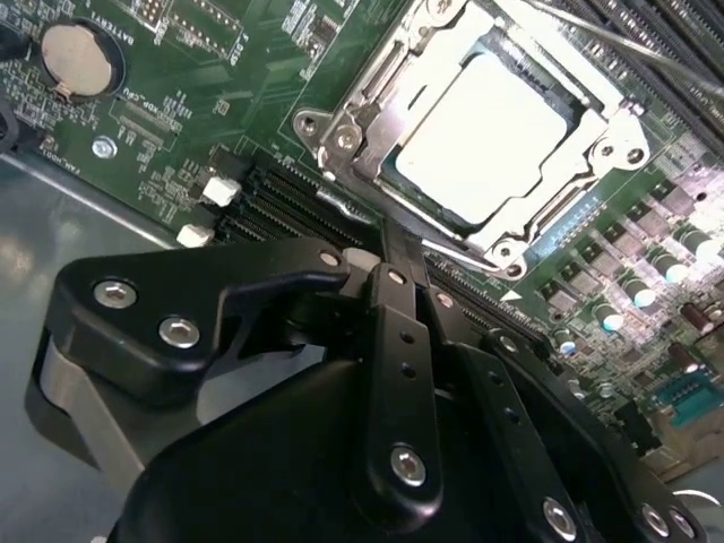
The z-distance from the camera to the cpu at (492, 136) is 0.141 m.
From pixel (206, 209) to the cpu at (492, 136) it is 0.094 m.
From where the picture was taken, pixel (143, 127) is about 0.149 m away.
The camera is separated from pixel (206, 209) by 0.145 m.
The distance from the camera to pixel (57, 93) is 0.136 m.
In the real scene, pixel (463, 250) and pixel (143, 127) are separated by 0.121 m, point to point.
